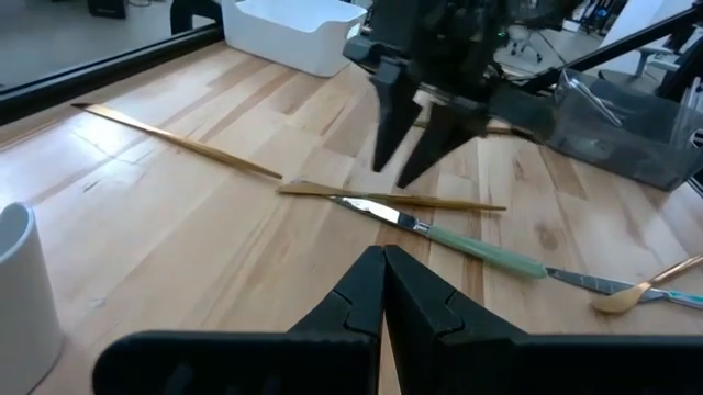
- claw alignment to the pale green handle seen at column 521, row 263: 12.4 centimetres to the right, 9.0 centimetres down
- the silver blade seen at column 365, row 206 forward offset from the fingertips along the gripper's axis: 19.3 centimetres
- the pale green handle forward offset from the fingertips along the gripper's axis: 15.5 centimetres
- sideways offset of the silver blade seen at column 365, row 206 from fingertips: 0.1 centimetres to the left
